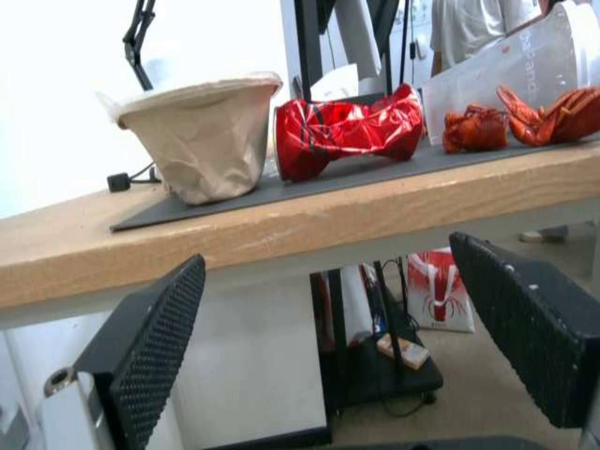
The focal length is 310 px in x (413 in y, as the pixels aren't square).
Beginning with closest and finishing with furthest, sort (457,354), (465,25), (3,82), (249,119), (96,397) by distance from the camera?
1. (96,397)
2. (249,119)
3. (3,82)
4. (457,354)
5. (465,25)

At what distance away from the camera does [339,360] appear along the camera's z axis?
110.6 centimetres

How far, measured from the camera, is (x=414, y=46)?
2.410 metres

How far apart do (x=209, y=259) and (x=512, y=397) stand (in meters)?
1.245

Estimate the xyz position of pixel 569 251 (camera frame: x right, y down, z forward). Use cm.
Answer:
(162.4, 9.6, 185.0)

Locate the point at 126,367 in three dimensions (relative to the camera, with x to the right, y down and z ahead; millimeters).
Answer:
(-39, 23, 68)

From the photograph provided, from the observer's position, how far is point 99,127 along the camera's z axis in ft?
2.692

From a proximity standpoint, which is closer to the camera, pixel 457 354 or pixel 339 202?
pixel 339 202

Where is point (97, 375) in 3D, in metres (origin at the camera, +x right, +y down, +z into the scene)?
(-0.044, 0.023, 0.065)

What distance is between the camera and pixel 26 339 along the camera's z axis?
911 mm

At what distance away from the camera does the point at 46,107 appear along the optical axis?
2.644 feet

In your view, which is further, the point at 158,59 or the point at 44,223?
the point at 158,59

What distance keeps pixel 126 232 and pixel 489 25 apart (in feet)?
6.120

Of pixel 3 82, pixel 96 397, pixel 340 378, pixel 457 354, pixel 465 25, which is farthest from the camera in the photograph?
pixel 465 25

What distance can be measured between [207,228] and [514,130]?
244 millimetres

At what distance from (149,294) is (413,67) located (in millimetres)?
2755

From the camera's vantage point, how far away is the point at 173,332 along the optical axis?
91 mm

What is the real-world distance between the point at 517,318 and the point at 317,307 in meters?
1.167

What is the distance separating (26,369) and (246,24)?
1.021 metres

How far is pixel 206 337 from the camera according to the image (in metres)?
0.929

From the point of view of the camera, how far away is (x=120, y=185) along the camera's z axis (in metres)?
0.612

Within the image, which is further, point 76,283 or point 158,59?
point 158,59

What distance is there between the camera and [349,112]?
11.78 inches
